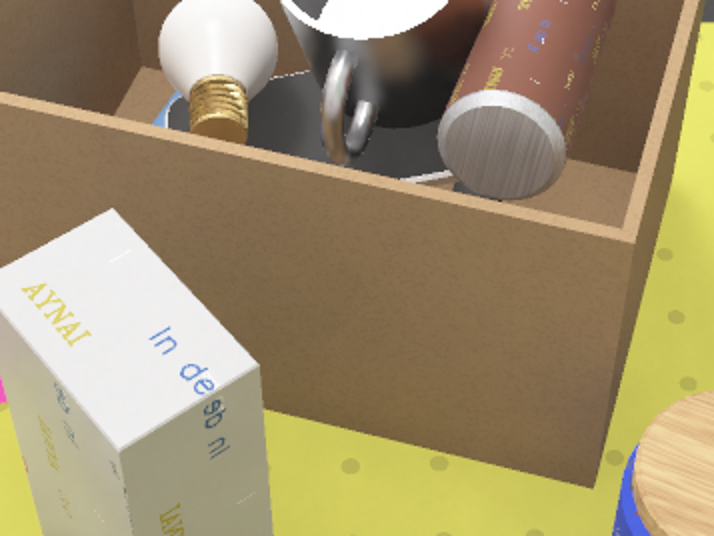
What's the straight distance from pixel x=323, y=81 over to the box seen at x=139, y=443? About 0.22m
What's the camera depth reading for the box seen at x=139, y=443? About 0.60m
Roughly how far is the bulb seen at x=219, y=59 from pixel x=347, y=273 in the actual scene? About 0.12m
